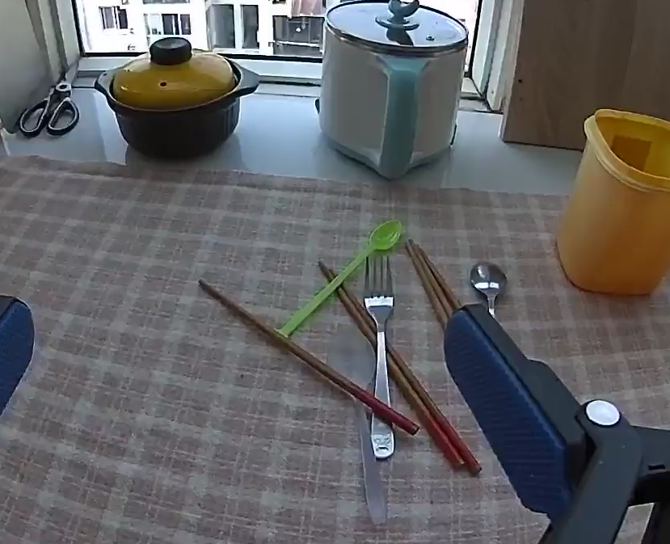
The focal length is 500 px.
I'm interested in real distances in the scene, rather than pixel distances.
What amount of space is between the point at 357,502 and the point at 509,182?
40.7 cm

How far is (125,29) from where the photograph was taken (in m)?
0.659

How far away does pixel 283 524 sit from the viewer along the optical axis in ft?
0.959

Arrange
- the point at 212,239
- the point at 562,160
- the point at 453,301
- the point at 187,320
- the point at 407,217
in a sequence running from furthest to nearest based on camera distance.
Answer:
the point at 562,160
the point at 407,217
the point at 212,239
the point at 453,301
the point at 187,320

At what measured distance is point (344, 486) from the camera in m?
0.315

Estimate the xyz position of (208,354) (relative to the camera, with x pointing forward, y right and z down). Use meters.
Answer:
(0.374, -0.094, 0.066)

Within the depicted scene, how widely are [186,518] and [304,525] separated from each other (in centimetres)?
7.4

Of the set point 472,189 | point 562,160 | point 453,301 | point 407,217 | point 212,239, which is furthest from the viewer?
point 562,160

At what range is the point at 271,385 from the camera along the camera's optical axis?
0.364 metres

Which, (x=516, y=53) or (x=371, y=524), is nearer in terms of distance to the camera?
(x=371, y=524)

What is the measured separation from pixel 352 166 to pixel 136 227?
0.251m

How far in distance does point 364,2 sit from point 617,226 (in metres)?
0.401

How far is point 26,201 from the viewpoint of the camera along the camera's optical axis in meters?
0.464

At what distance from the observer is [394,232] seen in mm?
478

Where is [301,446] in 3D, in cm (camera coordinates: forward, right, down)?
(33.2, -1.8, 12.2)

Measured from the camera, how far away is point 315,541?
28.6 centimetres

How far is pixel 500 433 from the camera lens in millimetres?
91

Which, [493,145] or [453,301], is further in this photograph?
[493,145]

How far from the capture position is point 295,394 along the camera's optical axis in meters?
0.360

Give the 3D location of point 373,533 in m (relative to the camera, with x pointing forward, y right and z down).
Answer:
(0.293, 0.033, 0.171)

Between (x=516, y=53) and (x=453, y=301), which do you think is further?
(x=516, y=53)

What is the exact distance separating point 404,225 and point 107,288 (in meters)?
0.289

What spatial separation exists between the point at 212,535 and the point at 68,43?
722 millimetres
